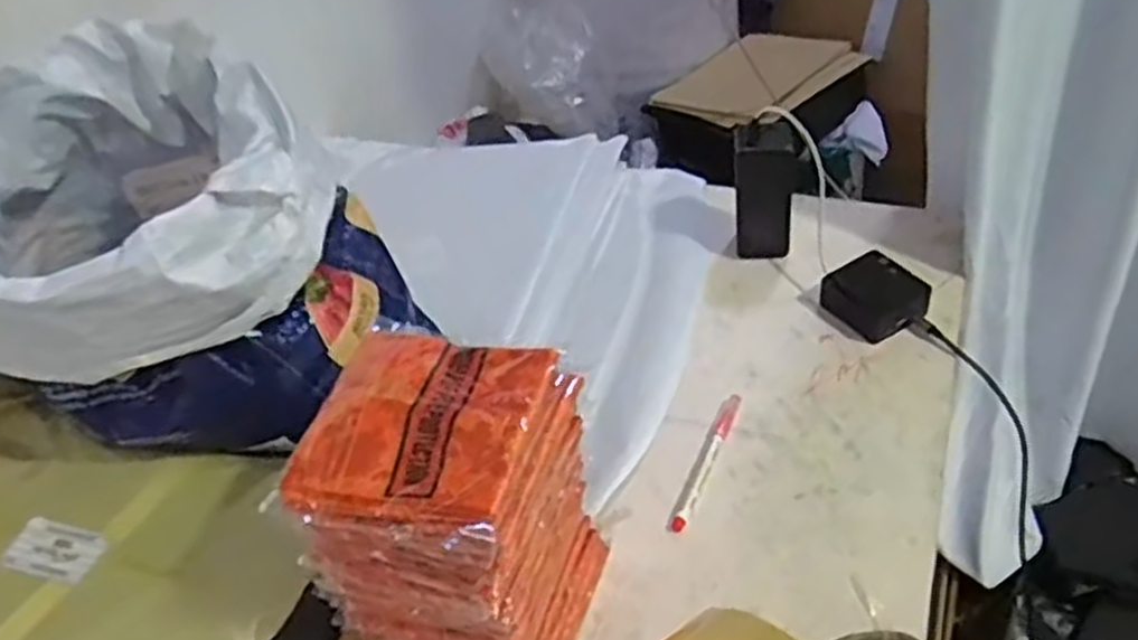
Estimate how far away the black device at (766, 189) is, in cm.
86.2
